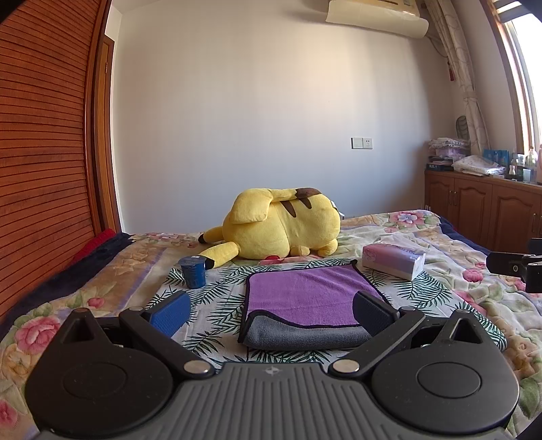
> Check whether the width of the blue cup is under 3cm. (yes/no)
No
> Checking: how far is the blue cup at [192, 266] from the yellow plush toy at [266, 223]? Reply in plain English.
The estimated distance from the yellow plush toy at [266, 223] to the blue cup at [192, 266] is 28.5cm.
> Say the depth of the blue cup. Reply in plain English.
The range from the camera to the blue cup is 55.7cm.
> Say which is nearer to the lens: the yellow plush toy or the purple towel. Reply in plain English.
Of the yellow plush toy and the purple towel, nearest the camera position is the purple towel.
